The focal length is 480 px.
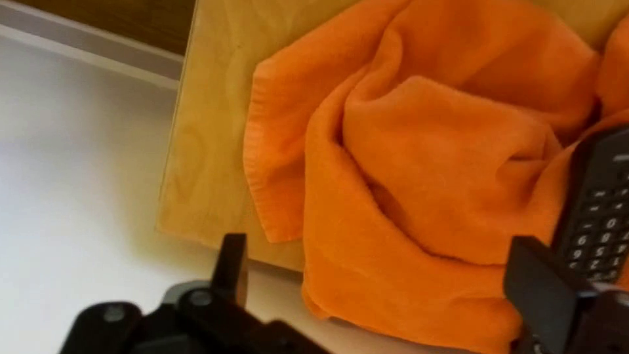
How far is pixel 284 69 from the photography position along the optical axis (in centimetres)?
33.3

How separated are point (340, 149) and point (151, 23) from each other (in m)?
0.929

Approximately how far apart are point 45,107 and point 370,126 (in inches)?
22.96

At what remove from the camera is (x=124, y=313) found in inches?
4.05

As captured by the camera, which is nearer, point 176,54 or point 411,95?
point 411,95

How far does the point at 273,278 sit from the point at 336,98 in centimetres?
22.8

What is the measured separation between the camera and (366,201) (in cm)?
29.8

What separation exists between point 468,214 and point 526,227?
0.035 metres

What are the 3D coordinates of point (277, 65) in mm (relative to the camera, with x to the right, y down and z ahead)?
(-26, -76, 334)

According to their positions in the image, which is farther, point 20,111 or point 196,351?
point 20,111

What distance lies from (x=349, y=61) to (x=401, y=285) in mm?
152

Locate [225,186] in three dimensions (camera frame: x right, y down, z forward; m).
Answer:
(-0.071, 0.008, 0.383)

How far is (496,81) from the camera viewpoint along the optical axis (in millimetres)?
319

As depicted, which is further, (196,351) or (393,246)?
(393,246)

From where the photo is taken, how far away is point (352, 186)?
30.1cm

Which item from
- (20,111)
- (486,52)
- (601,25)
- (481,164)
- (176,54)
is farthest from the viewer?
(176,54)

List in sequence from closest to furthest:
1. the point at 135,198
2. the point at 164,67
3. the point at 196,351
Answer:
the point at 196,351 → the point at 135,198 → the point at 164,67

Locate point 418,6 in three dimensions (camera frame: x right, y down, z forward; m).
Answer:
(0.064, -0.105, 0.309)

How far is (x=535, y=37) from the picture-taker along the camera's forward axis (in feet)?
1.022

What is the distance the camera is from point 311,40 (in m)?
0.328

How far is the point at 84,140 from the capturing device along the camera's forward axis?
2.107 ft

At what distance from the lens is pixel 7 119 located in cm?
62.1

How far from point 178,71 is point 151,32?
0.511ft
